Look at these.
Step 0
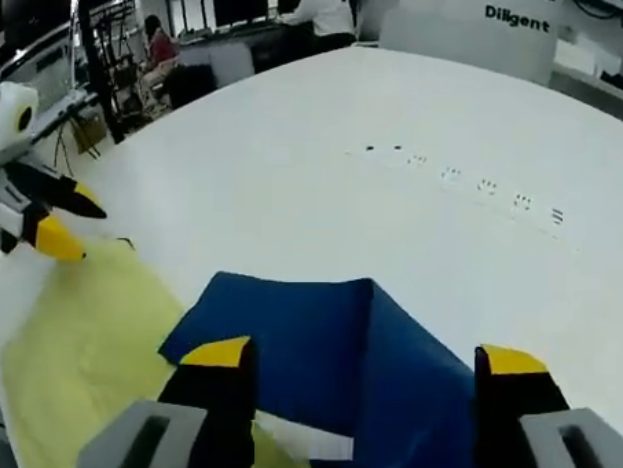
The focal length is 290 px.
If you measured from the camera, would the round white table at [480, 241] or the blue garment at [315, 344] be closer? The blue garment.
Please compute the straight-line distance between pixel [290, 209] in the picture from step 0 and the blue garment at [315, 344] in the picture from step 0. 136 millimeters.
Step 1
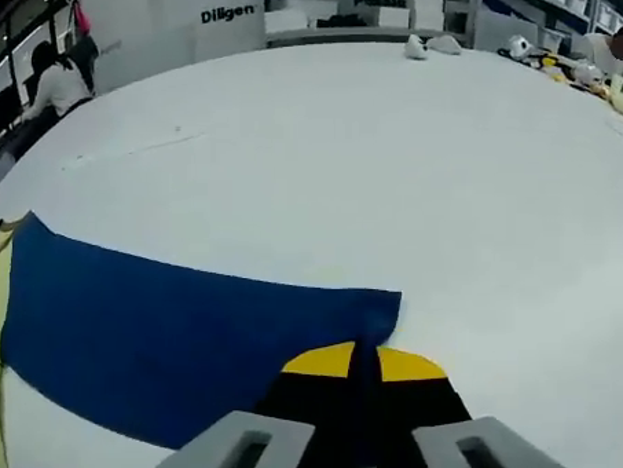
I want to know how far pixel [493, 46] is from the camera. 1386 millimeters.
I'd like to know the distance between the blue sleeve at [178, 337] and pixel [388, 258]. 124 millimeters.
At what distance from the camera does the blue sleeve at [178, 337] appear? 131 millimeters.
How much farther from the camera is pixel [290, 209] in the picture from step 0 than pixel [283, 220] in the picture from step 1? 76 millimeters.
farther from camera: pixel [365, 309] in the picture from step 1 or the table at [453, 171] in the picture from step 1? The table at [453, 171] in the picture from step 1.
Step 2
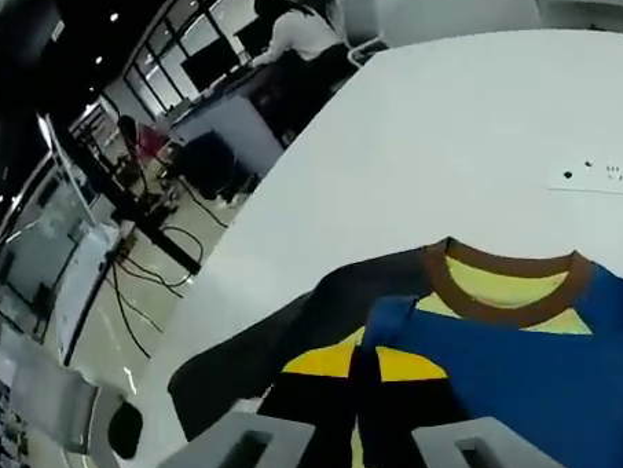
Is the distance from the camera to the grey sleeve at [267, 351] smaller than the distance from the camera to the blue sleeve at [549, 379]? No.
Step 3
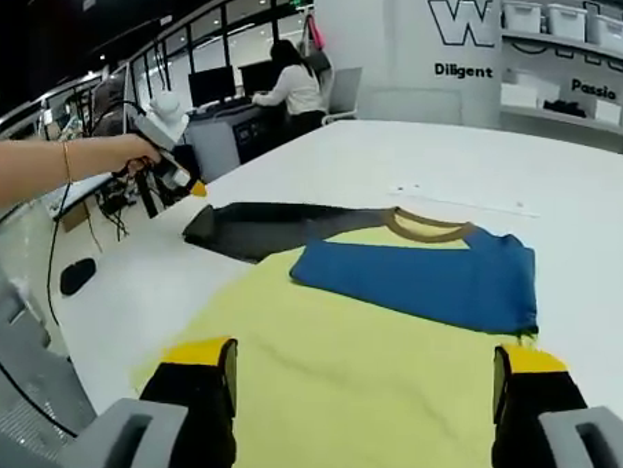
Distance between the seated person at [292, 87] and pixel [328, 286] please 1993 millimeters.
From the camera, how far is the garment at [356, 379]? 234 millimeters.
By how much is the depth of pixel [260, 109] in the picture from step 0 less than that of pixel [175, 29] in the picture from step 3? 3399 millimeters.
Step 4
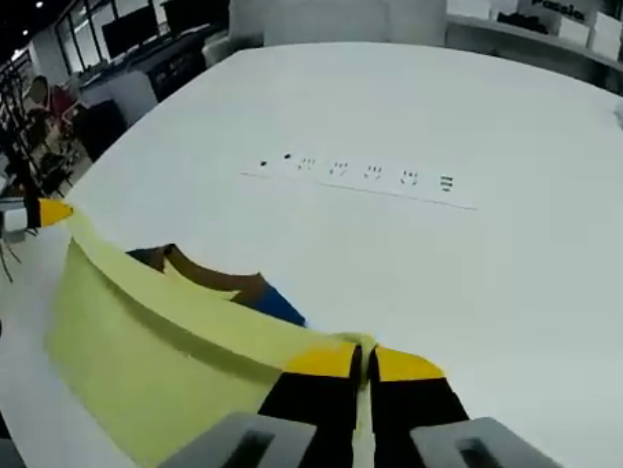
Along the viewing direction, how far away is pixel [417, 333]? 202 millimeters.
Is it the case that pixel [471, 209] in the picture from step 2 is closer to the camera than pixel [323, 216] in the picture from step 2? Yes.
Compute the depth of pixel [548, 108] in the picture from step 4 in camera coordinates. 374 millimeters.
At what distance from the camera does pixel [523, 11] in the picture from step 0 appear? 1225 millimeters.
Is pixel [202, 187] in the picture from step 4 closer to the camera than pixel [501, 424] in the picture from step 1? No.
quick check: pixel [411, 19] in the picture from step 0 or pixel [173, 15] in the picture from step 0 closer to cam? Pixel [411, 19] in the picture from step 0.
